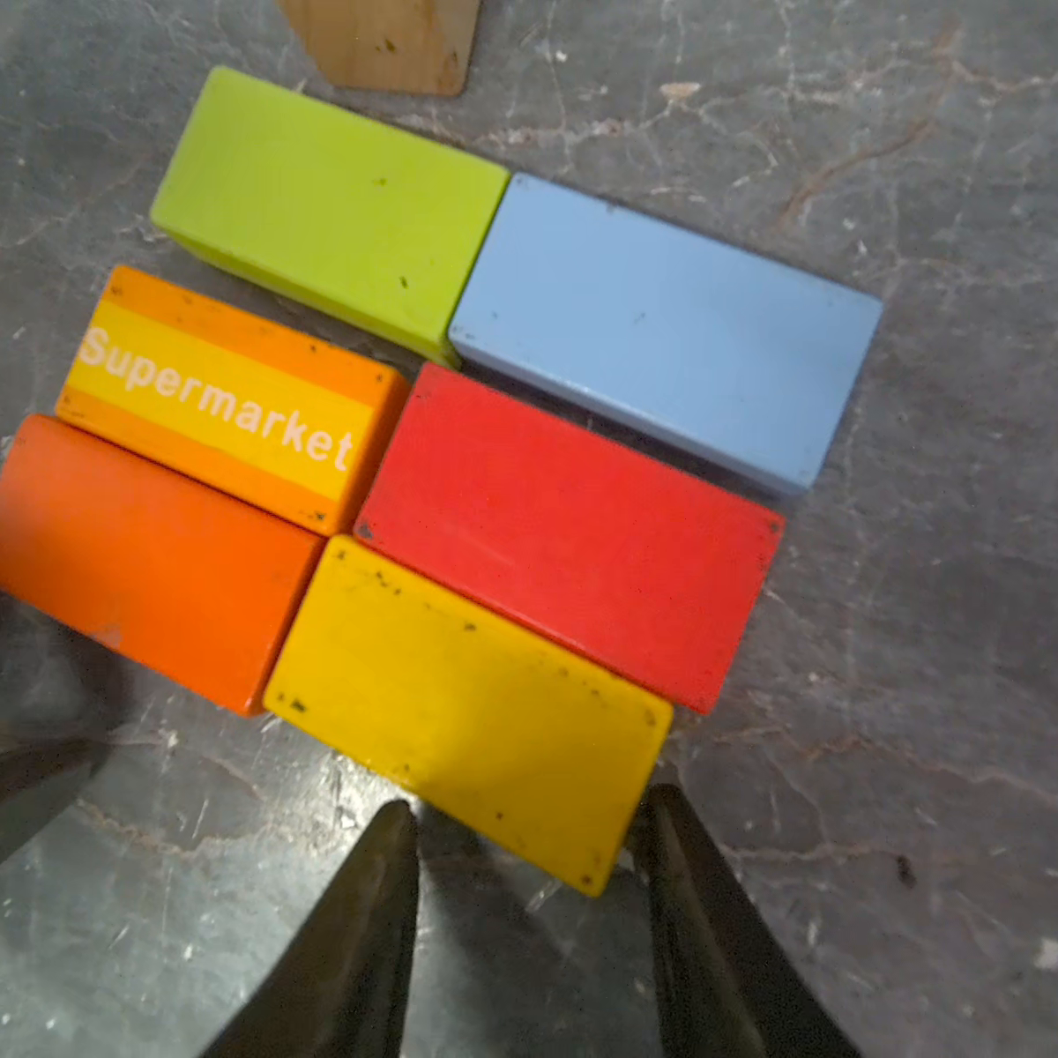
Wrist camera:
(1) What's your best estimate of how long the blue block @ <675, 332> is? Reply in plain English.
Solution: It comes to about 2.3 inches.
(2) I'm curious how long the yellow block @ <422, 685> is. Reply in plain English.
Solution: Somewhere around 2.3 inches.
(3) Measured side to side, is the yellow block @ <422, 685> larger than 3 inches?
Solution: No.
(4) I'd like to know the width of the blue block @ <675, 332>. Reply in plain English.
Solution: 1.1 inches or so.
